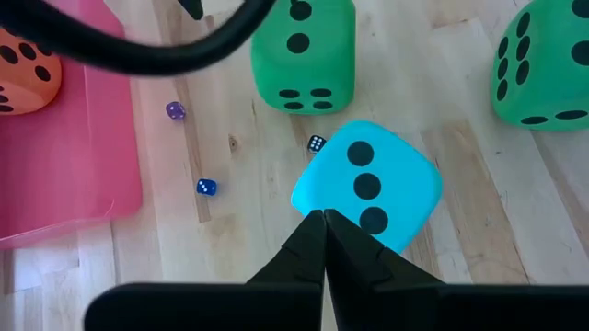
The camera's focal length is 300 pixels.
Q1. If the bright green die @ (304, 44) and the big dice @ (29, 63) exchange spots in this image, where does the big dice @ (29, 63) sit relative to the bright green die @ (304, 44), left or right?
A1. right

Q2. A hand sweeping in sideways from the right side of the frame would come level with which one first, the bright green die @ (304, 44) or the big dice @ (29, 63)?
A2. the bright green die

